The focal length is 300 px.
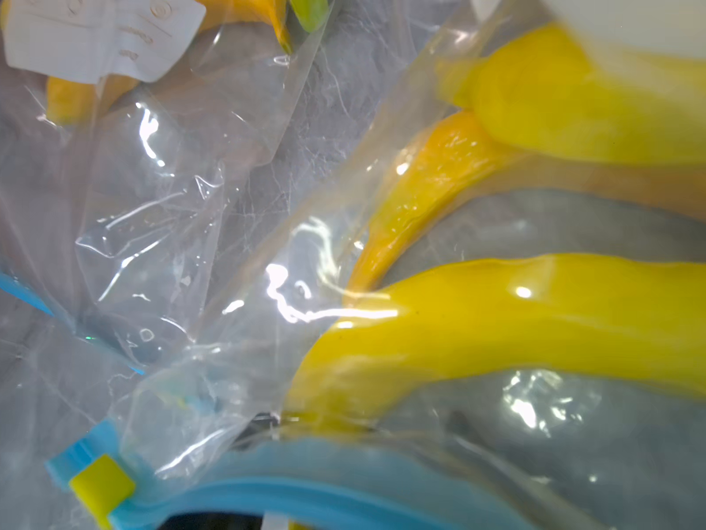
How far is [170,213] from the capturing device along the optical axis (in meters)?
0.169

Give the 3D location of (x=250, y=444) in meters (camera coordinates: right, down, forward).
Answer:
(-0.027, 0.045, 0.081)

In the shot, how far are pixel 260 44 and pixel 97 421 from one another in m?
0.213

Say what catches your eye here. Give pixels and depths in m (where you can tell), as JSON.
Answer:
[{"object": "bagged bananas", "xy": [541, 321]}, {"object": "white label", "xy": [100, 40], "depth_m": 0.151}]

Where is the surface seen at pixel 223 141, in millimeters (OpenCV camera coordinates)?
(-74, -66, 169)

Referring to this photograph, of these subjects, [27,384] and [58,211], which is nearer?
[27,384]

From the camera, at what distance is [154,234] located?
0.170 meters

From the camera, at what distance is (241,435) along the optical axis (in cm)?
8.2

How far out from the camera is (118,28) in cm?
14.4

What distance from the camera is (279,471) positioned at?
0.264ft

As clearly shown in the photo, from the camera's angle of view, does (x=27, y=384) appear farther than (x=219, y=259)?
Yes

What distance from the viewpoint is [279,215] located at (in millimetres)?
147

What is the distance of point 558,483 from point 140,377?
0.182 m

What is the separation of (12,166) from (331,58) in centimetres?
27.7

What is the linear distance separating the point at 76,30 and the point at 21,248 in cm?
14.7

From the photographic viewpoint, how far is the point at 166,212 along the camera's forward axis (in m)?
0.171

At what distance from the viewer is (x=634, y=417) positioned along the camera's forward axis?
89 mm

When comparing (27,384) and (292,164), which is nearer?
(292,164)
